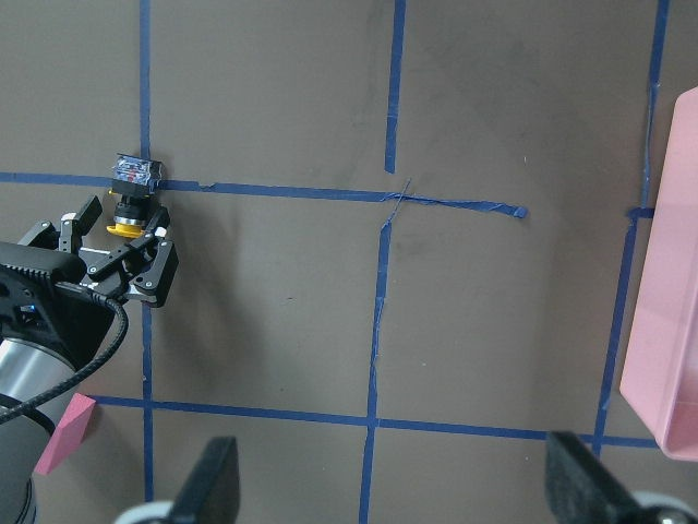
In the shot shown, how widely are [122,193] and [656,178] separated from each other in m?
0.51

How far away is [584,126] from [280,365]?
1.243 feet

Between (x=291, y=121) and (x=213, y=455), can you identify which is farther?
(x=291, y=121)

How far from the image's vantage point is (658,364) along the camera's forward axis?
17.30 inches

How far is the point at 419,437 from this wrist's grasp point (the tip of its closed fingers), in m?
0.40

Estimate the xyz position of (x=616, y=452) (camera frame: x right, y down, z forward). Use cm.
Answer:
(27.8, 19.7, 52.6)

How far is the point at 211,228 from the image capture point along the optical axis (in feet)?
1.68

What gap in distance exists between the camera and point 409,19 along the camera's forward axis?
465 millimetres

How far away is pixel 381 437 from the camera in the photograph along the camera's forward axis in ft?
1.77

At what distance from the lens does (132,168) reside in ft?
1.58

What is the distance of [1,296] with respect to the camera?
1.185 feet

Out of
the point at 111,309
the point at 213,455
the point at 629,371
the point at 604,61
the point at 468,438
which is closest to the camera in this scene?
the point at 213,455

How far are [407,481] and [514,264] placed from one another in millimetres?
259

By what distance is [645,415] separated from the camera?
453 mm

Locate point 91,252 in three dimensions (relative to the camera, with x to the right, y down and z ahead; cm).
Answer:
(-23.1, -1.0, 45.1)

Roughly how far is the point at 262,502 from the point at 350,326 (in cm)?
22.7

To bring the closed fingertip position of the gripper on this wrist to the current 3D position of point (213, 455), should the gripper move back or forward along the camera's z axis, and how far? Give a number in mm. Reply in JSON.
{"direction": "back", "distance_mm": 27}

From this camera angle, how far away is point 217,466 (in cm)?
12.7

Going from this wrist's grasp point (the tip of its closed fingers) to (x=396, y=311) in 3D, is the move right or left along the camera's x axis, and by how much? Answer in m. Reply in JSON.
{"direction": "right", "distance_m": 0.035}

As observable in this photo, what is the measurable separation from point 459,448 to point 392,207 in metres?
0.26

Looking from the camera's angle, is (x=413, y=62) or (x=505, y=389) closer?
(x=413, y=62)

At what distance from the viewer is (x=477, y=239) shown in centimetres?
49.6

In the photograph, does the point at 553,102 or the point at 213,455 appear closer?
the point at 213,455

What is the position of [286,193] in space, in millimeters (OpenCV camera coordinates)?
(-63, -69, 500)

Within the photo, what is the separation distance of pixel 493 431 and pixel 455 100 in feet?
1.11

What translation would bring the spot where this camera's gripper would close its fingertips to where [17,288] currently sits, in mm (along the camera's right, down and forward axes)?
(-248, -40, 197)

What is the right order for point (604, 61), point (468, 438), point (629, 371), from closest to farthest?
point (604, 61)
point (629, 371)
point (468, 438)
